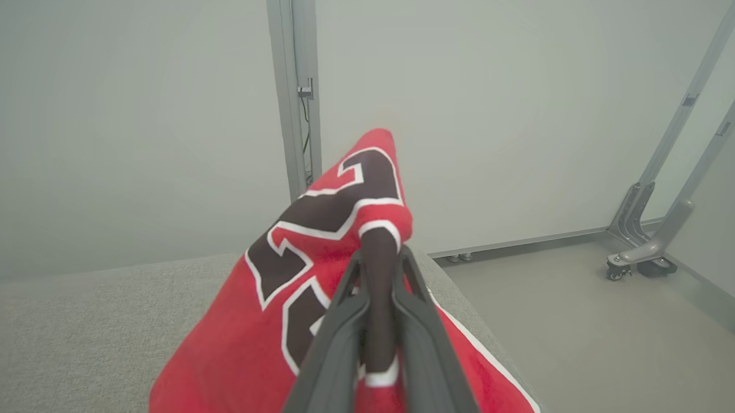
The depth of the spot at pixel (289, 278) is 0.109 m.
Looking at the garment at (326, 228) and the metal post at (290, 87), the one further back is the metal post.
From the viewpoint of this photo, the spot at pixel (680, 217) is 0.781 m away.
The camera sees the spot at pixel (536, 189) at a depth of 0.788 m.
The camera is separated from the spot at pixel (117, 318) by 0.265 m.
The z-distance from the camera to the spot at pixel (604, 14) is 0.604 m.
